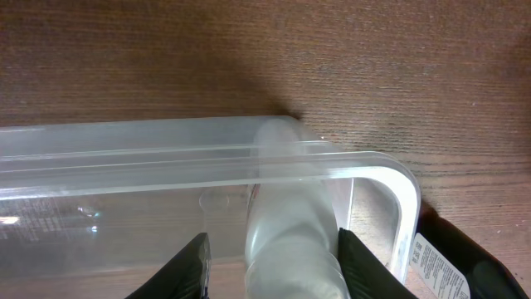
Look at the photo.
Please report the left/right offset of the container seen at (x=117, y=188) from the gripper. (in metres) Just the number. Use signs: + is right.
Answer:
-0.041
